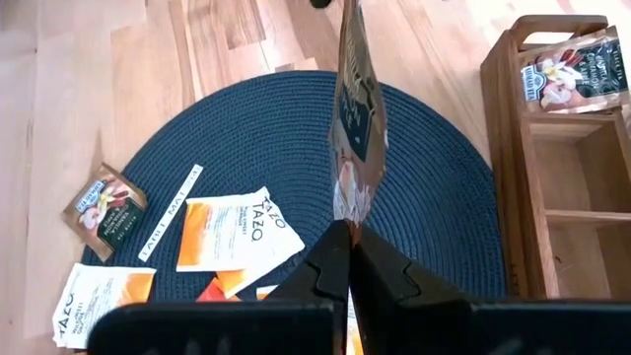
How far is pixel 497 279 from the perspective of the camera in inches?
9.95

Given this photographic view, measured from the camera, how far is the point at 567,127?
0.256 meters

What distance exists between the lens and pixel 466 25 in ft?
1.104

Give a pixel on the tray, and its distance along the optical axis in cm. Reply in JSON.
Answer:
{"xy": [552, 169], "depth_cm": 27.2}

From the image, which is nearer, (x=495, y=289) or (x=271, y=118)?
(x=495, y=289)

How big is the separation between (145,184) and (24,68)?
0.729 feet

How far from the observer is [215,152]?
307 mm

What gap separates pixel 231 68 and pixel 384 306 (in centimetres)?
32.7

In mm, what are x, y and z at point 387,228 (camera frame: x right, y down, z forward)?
(56, 43, 271)

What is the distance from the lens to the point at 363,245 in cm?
8.4

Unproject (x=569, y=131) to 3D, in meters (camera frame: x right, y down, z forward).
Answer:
(0.204, -0.038, 0.262)

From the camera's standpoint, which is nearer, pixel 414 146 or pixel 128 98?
pixel 414 146

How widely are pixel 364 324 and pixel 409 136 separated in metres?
0.239

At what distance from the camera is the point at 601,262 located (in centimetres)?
24.5

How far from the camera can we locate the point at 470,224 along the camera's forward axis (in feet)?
0.880

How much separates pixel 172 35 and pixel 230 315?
40.3cm

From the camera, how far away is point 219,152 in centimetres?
30.6
